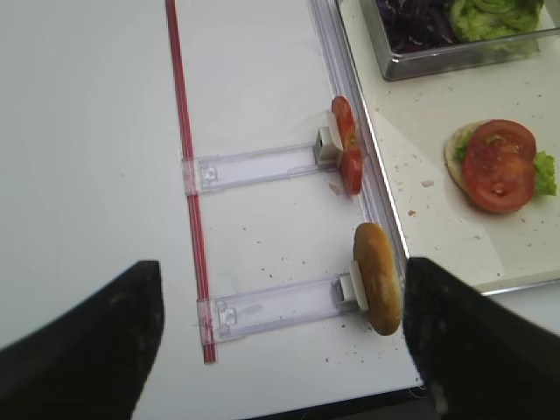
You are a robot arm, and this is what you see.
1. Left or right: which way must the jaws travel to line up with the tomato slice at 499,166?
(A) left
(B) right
B
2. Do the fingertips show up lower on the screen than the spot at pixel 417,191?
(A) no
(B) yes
B
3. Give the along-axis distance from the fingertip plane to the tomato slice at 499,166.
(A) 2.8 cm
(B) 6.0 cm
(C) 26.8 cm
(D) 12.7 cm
C
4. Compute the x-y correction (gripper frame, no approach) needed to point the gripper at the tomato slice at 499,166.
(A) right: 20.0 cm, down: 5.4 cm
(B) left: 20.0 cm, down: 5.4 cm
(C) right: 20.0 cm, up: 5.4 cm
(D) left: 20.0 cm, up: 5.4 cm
A
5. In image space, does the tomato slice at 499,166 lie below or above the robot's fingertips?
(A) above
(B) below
A
